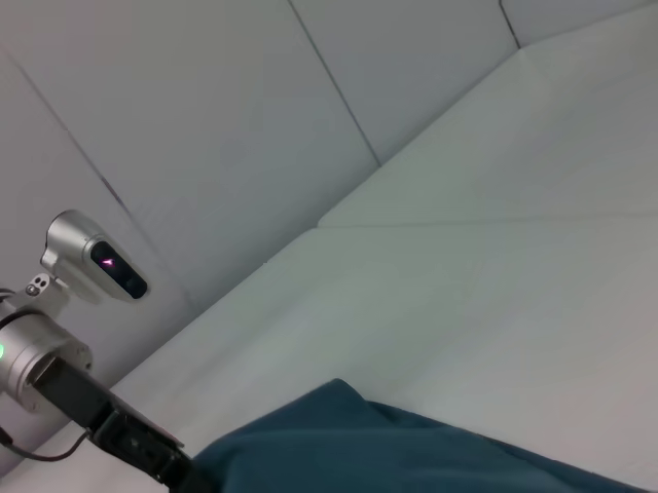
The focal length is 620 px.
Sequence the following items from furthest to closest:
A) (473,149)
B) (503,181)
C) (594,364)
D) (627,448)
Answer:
(473,149) → (503,181) → (594,364) → (627,448)

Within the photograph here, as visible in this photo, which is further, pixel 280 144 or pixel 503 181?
pixel 280 144

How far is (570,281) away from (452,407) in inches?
5.68

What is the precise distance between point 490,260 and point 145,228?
20.61 inches

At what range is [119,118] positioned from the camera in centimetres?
86.8

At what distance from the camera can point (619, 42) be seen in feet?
3.102

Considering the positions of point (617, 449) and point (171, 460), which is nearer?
point (617, 449)

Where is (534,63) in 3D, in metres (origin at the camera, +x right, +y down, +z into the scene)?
(0.346, -0.324, 1.092)

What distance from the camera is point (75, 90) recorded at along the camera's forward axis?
2.747ft

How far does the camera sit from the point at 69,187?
0.845m

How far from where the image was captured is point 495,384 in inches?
17.16

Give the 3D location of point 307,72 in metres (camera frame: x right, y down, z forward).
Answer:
(-0.043, -0.282, 0.996)

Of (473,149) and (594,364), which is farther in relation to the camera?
(473,149)

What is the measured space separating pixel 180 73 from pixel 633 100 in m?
0.599

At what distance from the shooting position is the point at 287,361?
2.080 ft

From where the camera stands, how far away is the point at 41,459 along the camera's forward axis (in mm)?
740

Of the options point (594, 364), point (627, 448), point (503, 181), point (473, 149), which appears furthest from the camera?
point (473, 149)

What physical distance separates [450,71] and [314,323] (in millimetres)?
658

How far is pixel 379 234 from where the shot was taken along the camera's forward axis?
2.625ft

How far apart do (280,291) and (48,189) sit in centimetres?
33.5

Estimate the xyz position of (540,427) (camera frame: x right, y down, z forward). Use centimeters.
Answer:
(12.4, 10.8, 38.1)

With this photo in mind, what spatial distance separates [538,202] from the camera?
0.641 meters

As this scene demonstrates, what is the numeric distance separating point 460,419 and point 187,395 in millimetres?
367
